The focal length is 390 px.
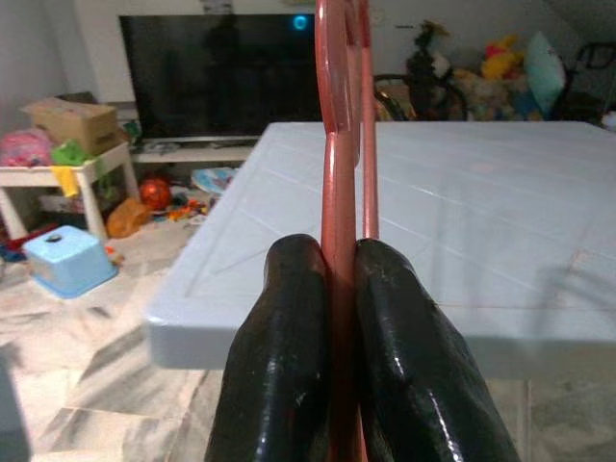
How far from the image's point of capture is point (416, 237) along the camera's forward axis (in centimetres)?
39.2

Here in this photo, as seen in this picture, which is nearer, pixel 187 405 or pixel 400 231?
pixel 400 231

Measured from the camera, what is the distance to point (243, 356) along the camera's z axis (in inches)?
2.48

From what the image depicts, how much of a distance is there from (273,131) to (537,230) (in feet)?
1.96

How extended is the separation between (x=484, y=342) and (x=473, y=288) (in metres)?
0.06

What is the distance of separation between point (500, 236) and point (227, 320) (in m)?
0.28

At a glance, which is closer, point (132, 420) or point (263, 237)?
point (263, 237)

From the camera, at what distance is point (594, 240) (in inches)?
15.53

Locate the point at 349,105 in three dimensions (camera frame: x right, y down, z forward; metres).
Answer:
(0.010, -0.034, 0.106)

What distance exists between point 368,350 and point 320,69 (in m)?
0.07

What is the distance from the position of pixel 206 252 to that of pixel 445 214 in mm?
266

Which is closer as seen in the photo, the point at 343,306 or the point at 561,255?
the point at 343,306

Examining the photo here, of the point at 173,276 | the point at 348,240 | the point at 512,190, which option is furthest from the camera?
the point at 512,190

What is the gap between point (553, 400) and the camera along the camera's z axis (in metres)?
1.06

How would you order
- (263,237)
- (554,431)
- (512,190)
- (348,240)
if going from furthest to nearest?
(554,431) → (512,190) → (263,237) → (348,240)

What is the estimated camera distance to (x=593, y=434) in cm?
97.4

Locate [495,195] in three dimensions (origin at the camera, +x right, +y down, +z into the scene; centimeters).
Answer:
(23.1, -4.4, 49.8)

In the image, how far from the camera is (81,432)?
3.295 feet

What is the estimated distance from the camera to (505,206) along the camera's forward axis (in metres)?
0.47

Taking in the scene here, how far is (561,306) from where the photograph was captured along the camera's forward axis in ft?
0.97

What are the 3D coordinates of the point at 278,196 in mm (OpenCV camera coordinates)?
(-44, -42, 493)

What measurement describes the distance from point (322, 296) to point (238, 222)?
13.97 inches

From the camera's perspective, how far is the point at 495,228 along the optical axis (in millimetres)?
414
